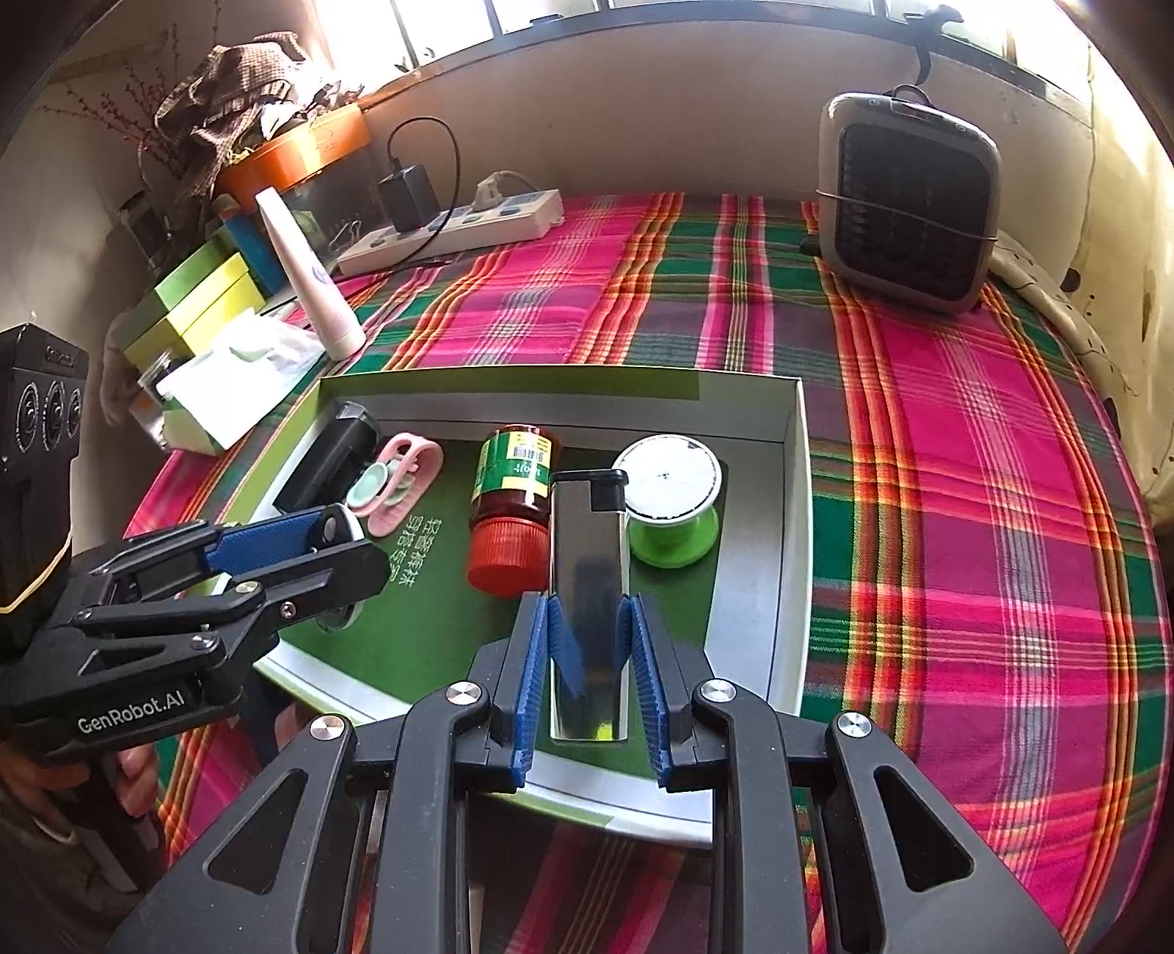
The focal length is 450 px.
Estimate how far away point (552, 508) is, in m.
0.12
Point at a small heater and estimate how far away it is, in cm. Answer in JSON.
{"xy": [907, 173], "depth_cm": 15.2}
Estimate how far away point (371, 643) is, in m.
0.15
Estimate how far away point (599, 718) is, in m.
0.11
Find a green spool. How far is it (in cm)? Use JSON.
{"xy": [674, 475], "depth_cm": 13.3}
